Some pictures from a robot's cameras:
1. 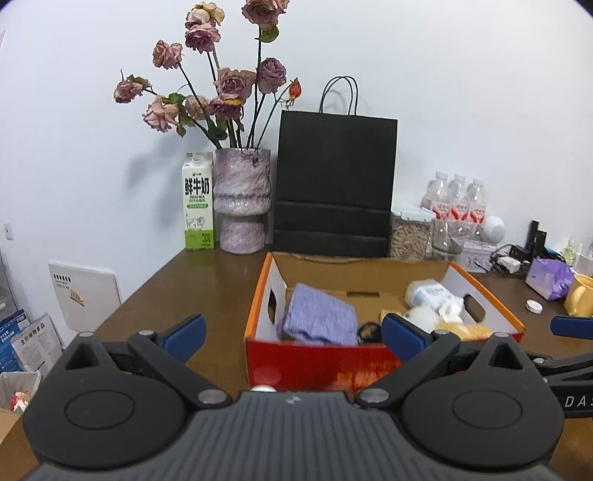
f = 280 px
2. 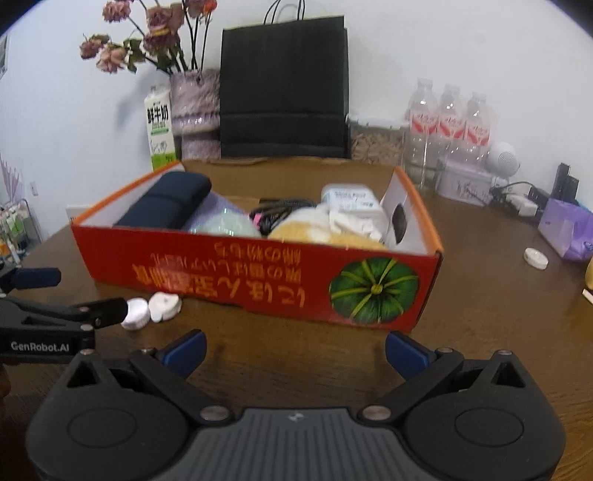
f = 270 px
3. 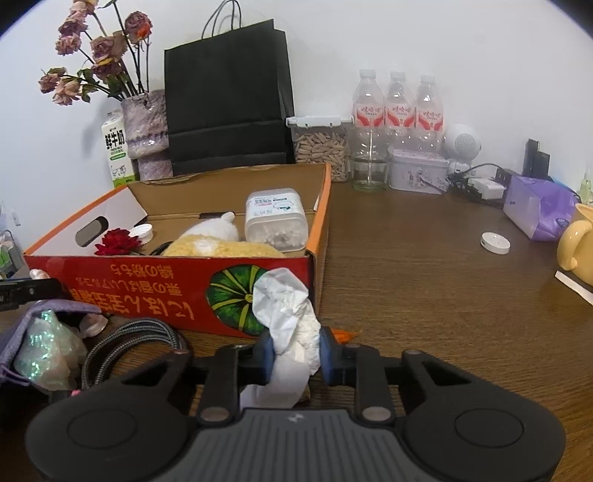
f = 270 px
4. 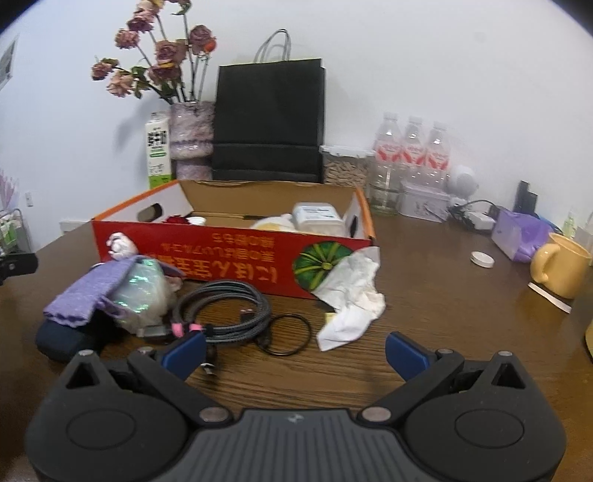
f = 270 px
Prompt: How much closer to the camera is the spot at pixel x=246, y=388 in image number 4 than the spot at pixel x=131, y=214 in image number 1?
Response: 57.1 cm

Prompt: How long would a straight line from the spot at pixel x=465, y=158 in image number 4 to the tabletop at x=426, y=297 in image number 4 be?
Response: about 51.4 cm

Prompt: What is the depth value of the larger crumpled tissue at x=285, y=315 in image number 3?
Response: about 13.0 cm

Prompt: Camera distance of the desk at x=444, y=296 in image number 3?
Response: about 21.6 cm

